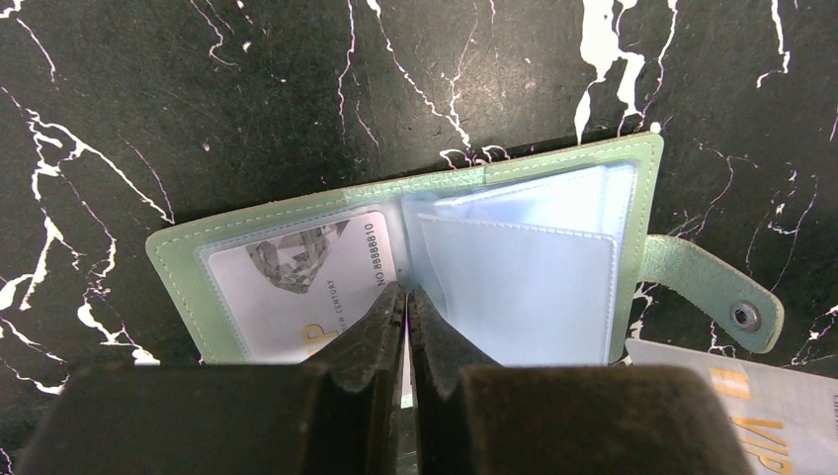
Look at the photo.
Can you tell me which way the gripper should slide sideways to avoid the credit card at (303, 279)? right
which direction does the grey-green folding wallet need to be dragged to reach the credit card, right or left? left
